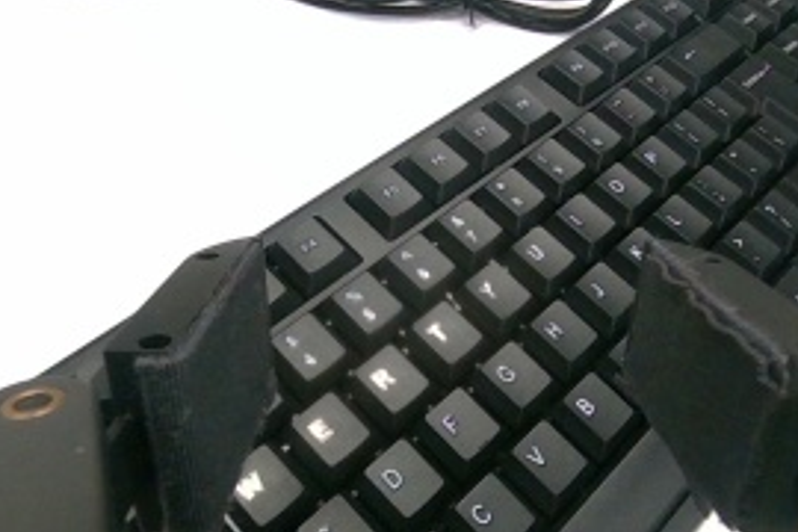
The breadth of the letter keys is about 16 mm.
